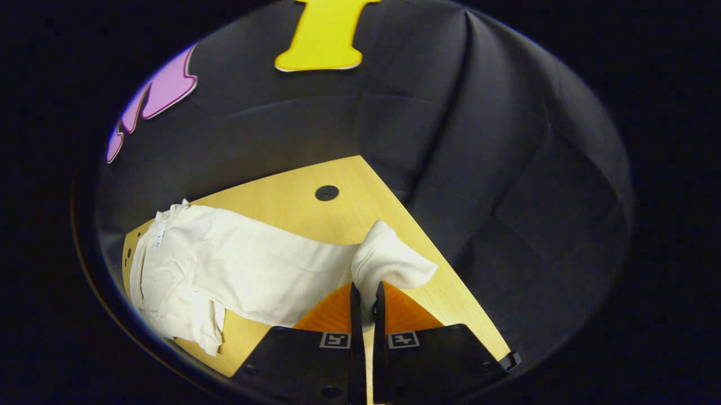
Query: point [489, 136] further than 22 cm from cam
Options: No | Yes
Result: Yes
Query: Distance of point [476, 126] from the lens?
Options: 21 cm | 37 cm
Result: 37 cm
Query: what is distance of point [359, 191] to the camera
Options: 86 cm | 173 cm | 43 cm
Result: 43 cm
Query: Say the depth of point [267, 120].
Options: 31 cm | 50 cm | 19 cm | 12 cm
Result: 31 cm
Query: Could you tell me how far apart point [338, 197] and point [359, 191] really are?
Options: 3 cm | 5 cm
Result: 5 cm
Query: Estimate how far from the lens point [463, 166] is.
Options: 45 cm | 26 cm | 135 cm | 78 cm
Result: 45 cm
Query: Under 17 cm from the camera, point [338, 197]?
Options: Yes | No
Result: No
